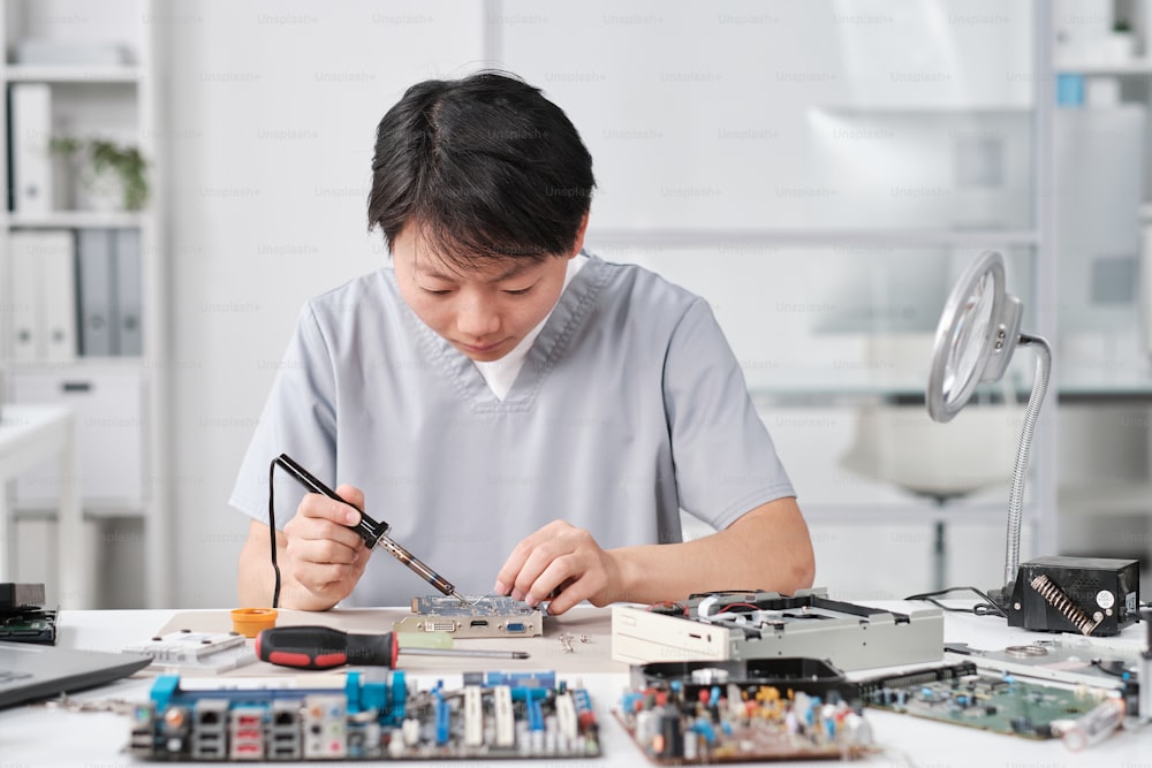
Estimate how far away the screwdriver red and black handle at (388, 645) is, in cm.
105.8
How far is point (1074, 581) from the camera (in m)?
1.229
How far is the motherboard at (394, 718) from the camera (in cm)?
81.2
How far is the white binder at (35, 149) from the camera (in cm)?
345.1
